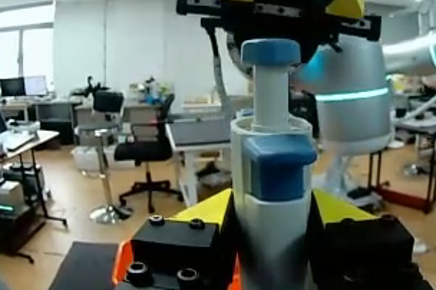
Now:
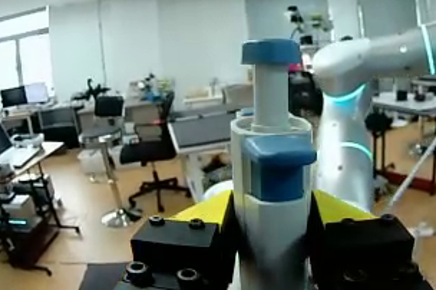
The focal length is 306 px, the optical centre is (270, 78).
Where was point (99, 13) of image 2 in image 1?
[105, 12]
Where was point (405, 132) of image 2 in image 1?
[401, 153]
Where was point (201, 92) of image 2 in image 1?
[200, 99]
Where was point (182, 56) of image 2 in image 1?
[184, 63]
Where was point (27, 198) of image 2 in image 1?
[17, 185]
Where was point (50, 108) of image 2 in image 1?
[48, 102]
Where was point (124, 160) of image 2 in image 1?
[118, 156]
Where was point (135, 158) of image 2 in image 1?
[130, 155]
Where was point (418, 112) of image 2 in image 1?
[416, 129]
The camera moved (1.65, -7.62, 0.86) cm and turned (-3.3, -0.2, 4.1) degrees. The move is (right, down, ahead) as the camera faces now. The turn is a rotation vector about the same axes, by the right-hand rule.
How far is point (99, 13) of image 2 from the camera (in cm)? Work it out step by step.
In image 1: (105, 12)
Lens distortion: too large to triangulate
Estimated depth ≈ 457.0 cm
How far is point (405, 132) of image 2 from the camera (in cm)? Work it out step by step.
In image 1: (401, 153)
Lens distortion: too large to triangulate
Estimated depth ≈ 385.8 cm
